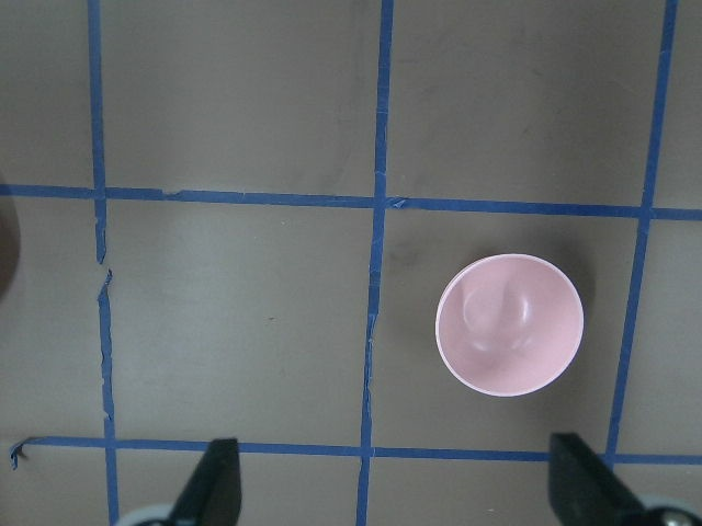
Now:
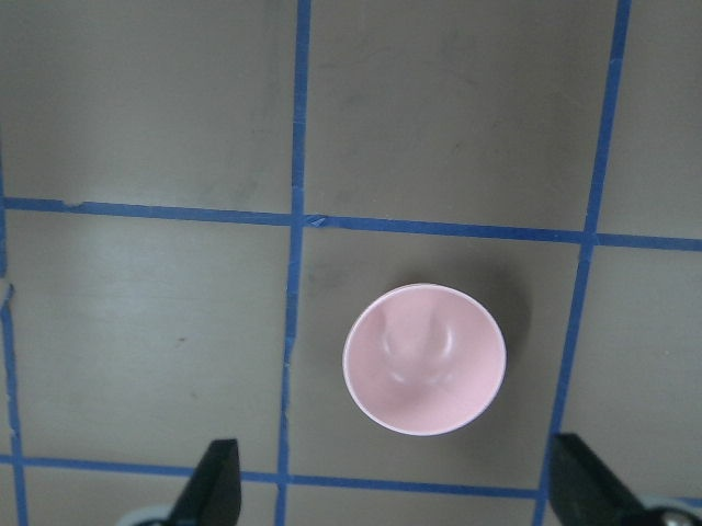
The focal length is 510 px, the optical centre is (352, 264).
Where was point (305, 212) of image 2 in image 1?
[387, 194]
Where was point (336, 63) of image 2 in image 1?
[416, 57]
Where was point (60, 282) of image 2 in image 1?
[157, 267]
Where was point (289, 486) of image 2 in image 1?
[371, 458]
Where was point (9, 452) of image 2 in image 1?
[102, 434]
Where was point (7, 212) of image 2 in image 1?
[108, 201]
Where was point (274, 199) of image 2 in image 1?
[359, 184]
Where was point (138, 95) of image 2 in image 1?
[236, 91]
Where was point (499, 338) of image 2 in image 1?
[578, 301]
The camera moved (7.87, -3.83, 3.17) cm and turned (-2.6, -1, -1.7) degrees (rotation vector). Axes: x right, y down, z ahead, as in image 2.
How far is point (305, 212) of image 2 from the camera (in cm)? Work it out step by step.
Same point in image 1: (387, 194)
Lens distortion: small
Without the rotation = (387, 194) rotated by (2.6, 1, 1.7) degrees = (399, 171)
Disparity in x = 399 − 305 = 94 px
Pixels from centre = 399 − 352 = 47 px
Depth = (focal length × move right − pixels from centre × move ahead) / disparity = (510 × 7.87 − 47 × 3.17) / 94 = (4013.7 − 148.99) / 94 = 3864.71 / 94 = 41.1 cm
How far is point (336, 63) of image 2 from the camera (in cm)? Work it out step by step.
Same point in image 1: (416, 57)
Lens distortion: small
Without the rotation = (416, 57) rotated by (2.6, 1, 1.7) degrees = (433, 31)
Disparity in x = 433 − 336 = 97 px
Pixels from centre = 433 − 352 = 81 px
Depth = (focal length × move right − pixels from centre × move ahead) / disparity = (510 × 7.87 − 81 × 3.17) / 97 = (4013.7 − 256.77) / 97 = 3756.93 / 97 = 38.7 cm
